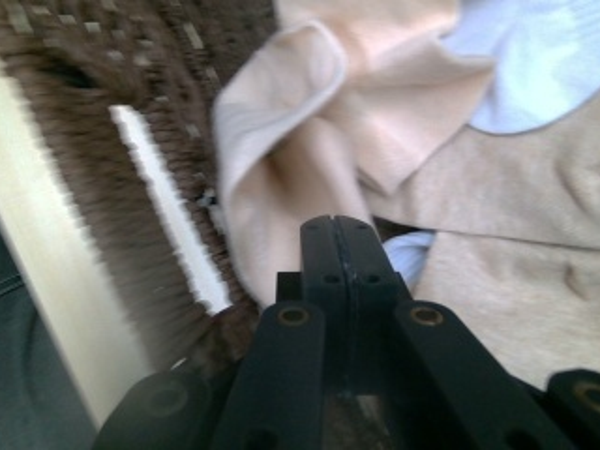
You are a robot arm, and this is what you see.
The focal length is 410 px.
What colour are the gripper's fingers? Black
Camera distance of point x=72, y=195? About 98 millimetres from the camera.
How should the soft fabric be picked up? Pinch a loose fold gently and lift slowly so the fabric doesn't snag or stretch.
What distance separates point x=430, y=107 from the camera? That's 162 millimetres.
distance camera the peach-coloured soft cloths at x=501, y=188 Its depth is about 156 millimetres.
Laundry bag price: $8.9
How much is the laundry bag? $8.9
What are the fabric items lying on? A brown, textured rug or mat
